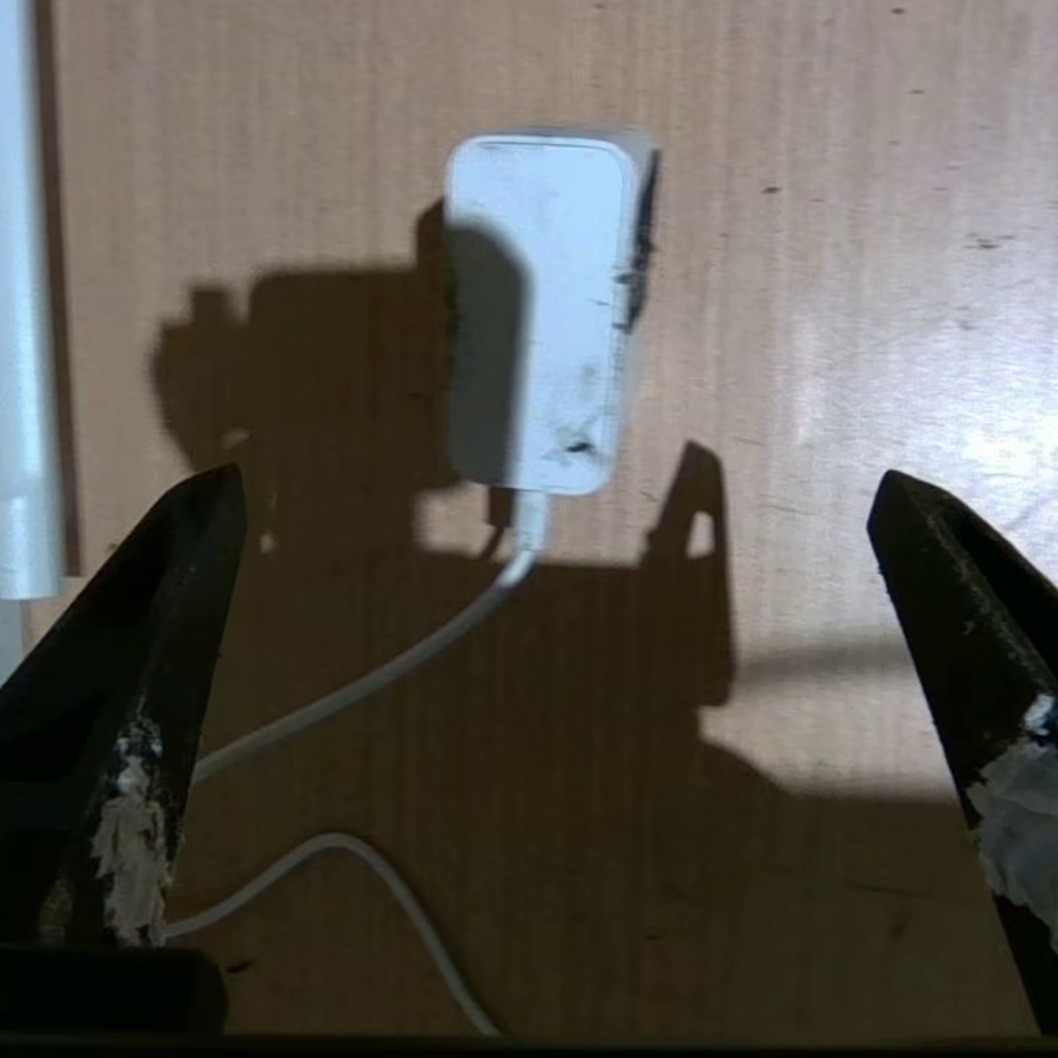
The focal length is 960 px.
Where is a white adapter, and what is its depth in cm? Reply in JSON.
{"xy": [545, 185], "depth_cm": 14.9}
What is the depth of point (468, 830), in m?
0.235
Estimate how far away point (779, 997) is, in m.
0.220
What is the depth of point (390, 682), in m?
0.237
